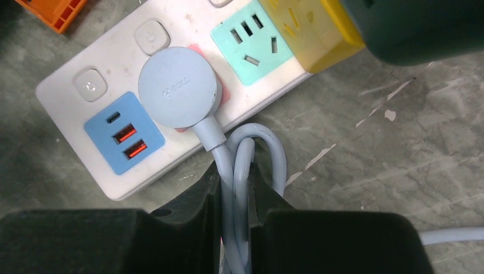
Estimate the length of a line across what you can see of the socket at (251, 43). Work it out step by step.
True size ≈ 3.4 cm
Endpoints: (232, 15), (270, 72)
Size in pixels = √((270 − 232)² + (72 − 15)²) = 69 px
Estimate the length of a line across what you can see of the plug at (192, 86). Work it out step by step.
True size ≈ 3.3 cm
Endpoints: (170, 127), (207, 61)
Size in pixels = √((207 − 170)² + (127 − 61)²) = 76 px
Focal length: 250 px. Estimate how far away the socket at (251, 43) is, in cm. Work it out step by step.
Depth = focal length × true size ÷ size in pixels = 250 × 3.4 ÷ 69 = 12.3 cm
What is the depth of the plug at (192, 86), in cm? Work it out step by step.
Depth = focal length × true size ÷ size in pixels = 250 × 3.3 ÷ 76 = 10.9 cm
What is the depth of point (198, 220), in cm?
6.6
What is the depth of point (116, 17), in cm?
15.7
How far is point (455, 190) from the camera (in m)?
0.153
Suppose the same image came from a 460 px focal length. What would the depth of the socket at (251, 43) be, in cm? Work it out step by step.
Depth = focal length × true size ÷ size in pixels = 460 × 3.4 ÷ 69 = 22.7 cm
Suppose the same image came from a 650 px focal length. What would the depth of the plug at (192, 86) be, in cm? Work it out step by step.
Depth = focal length × true size ÷ size in pixels = 650 × 3.3 ÷ 76 = 28.2 cm
